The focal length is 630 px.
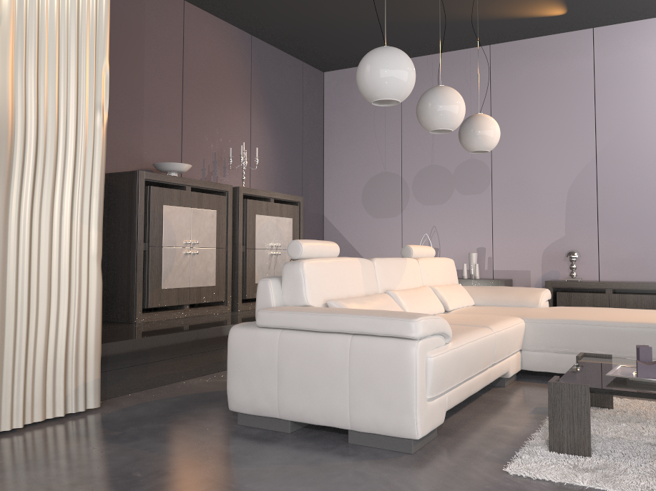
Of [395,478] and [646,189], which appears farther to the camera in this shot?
[646,189]

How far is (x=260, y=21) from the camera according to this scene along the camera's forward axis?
592 centimetres

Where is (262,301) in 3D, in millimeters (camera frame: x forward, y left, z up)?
(3046, 316, -270)

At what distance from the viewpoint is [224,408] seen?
3.23 m

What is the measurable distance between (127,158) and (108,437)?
2680 mm

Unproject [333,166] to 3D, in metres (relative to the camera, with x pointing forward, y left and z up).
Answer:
(7.49, -0.07, 0.94)

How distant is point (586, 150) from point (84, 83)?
189 inches

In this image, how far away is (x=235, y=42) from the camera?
238 inches

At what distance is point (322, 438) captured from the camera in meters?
2.72

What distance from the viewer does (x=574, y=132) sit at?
6.20 m

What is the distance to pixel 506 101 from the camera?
652cm

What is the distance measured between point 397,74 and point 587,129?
375 cm

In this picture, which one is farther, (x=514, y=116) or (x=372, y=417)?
(x=514, y=116)

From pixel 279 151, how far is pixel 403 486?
4960 millimetres

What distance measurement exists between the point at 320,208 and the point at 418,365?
5.11 meters

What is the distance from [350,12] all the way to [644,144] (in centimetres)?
298

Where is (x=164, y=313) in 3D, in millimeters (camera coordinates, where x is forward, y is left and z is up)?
(4646, 1201, -497)

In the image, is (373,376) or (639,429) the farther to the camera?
(639,429)

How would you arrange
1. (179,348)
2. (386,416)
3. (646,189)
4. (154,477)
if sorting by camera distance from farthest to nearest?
1. (646,189)
2. (179,348)
3. (386,416)
4. (154,477)

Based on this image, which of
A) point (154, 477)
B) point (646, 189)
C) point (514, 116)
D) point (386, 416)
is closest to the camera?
point (154, 477)

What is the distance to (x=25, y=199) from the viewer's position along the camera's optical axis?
2.80m

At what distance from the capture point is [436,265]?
4.67 metres

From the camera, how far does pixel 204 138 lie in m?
5.65
